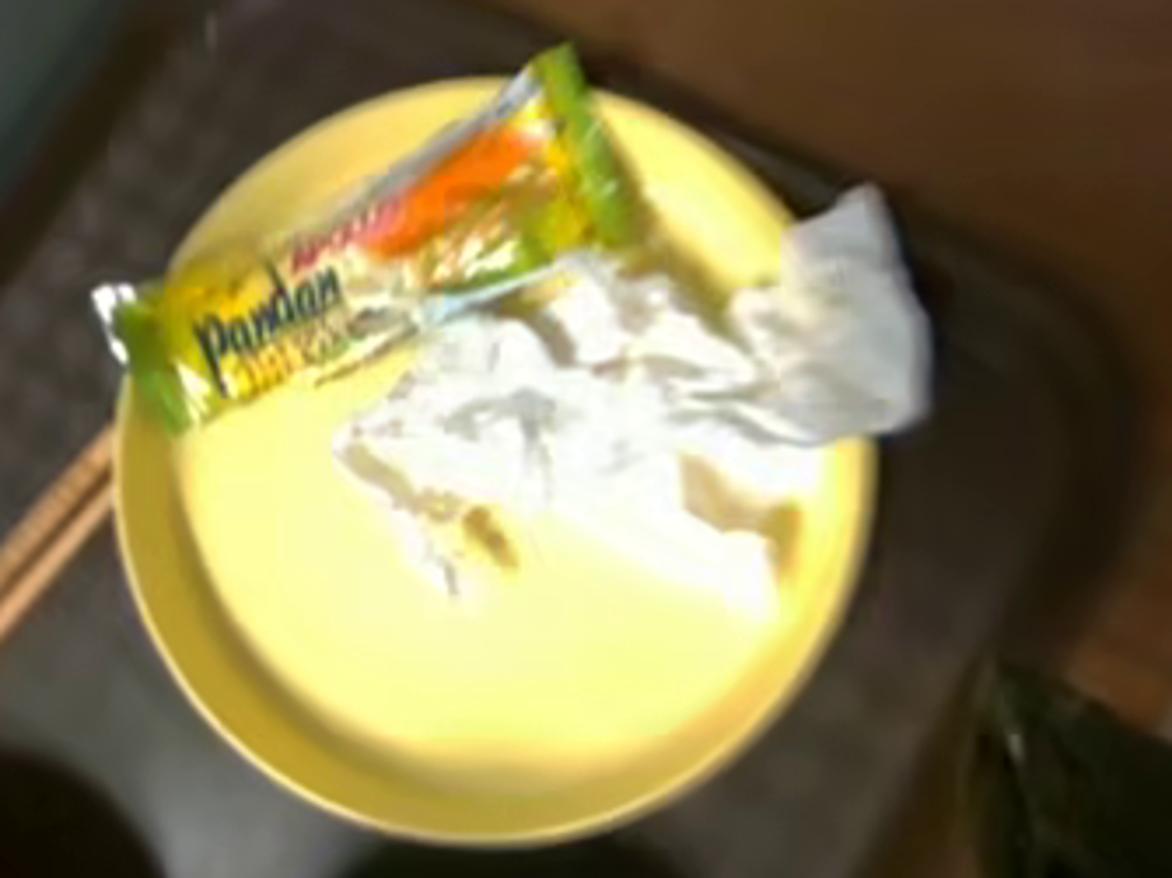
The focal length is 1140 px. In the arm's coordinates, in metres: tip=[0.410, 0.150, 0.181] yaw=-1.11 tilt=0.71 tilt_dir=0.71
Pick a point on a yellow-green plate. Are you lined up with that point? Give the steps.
Yellow-green plate: at (530, 673)
Going straight down, the gripper lands at: (594, 694)
Gap right in the picture ≈ -0.016 m
Gap up in the picture ≈ 0.004 m
Picture right, in the arm's axes = (cos(yaw), sin(yaw)) = (cos(-1.11), sin(-1.11)) = (0.445, -0.896)
Picture up, in the arm's axes = (-sin(yaw), cos(yaw)) = (0.896, 0.445)
Move = gap right × picture right + gap up × picture up = -0.016 × (0.445, -0.896) + 0.004 × (0.896, 0.445) = (-0.004, 0.016) m
Target = tip + move = (0.410, 0.150) + (-0.004, 0.016) = (0.406, 0.166) m
Length of the move = √((-0.004)² + 0.016²) = 0.016 m
Lined up (within 0.02 m)? 0.016 < 0.02, so yes
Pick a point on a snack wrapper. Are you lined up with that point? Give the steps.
Snack wrapper: at (369, 253)
Going straight down, the gripper lands at: (594, 694)
Gap right in the picture ≈ -0.054 m
Gap up in the picture ≈ 0.108 m
Picture right, in the arm's axes = (cos(yaw), sin(yaw)) = (cos(-1.11), sin(-1.11)) = (0.445, -0.896)
Picture up, in the arm's axes = (-sin(yaw), cos(yaw)) = (0.896, 0.445)
Move = gap right × picture right + gap up × picture up = -0.054 × (0.445, -0.896) + 0.108 × (0.896, 0.445) = (0.073, 0.096) m
Target = tip + move = (0.410, 0.150) + (0.073, 0.096) = (0.483, 0.246) m
Length of the move = √(0.073² + 0.096²) = 0.121 m
Lined up (within 0.02 m)? 0.121 ≥ 0.02, so no
